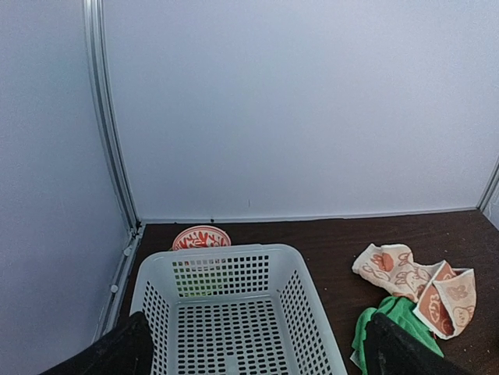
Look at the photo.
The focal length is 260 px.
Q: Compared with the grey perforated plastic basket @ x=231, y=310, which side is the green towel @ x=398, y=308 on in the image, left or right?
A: right
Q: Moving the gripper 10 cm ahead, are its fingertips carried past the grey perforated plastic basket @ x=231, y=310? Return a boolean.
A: False
